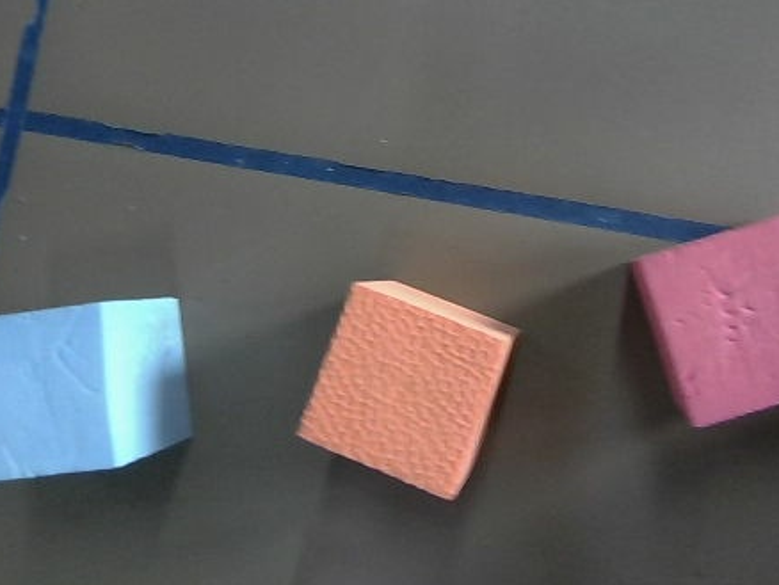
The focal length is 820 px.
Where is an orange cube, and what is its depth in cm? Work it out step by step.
Position in the image: (404, 392)
Endpoints: (328, 354), (487, 415)
Apparent size = √((487 - 328)² + (415 - 354)²) = 170 px
Physical size ≈ 6.2 cm
Distance = focal length × physical size / apparent size = 820 × 6.2 / 170 = 29.9 cm
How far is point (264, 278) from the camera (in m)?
0.366
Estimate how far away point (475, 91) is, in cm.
36.5
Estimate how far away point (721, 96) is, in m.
0.354
